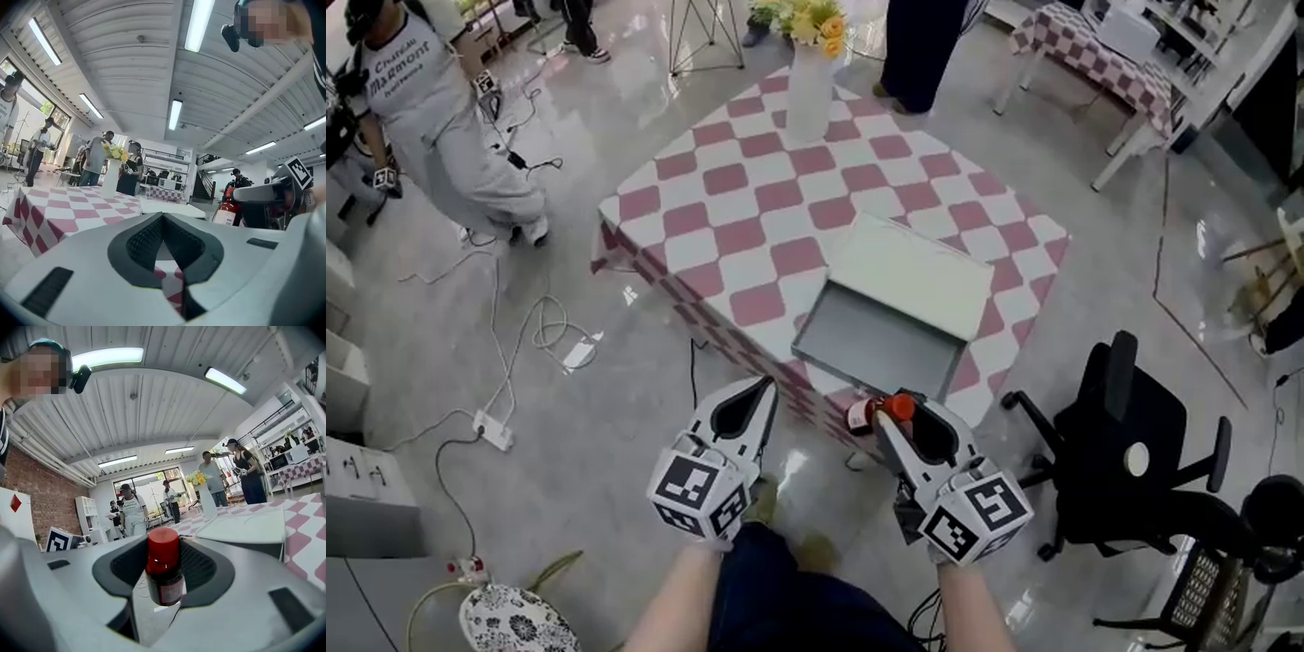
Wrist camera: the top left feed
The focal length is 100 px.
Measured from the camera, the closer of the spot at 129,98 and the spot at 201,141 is the spot at 129,98.
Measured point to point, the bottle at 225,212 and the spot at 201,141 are fourteen feet apart.
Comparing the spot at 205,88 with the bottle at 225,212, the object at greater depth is the spot at 205,88.
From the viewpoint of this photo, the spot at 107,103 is eight feet away.
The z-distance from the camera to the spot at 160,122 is eleven feet.
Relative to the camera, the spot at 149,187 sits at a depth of seven feet.
